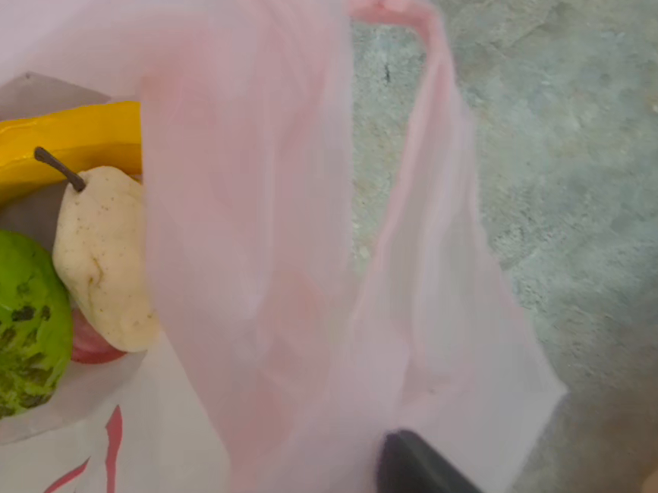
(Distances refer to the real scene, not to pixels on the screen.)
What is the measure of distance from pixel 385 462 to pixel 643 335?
320mm

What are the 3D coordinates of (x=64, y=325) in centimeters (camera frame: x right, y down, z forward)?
(-9.6, 2.9, 17.5)

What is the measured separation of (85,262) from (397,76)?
20.7 centimetres

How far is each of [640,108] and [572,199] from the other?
7.5cm

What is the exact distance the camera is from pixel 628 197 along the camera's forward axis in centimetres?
38.2

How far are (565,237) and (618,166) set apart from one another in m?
0.057

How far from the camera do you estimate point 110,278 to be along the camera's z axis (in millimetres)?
175

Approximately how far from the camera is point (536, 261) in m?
0.351

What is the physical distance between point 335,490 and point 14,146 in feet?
0.517

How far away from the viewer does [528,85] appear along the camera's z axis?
350 millimetres

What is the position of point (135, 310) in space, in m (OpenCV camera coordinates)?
(-0.071, 0.024, 0.184)

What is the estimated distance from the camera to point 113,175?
0.585ft

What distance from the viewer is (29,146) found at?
0.175 meters

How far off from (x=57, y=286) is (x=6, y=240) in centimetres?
2.5

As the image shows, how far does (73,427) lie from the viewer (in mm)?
227

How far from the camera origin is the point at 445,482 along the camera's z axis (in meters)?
0.092

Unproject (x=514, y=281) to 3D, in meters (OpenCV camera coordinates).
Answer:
(0.095, 0.015, 0.345)

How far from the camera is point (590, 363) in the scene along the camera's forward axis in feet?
1.202
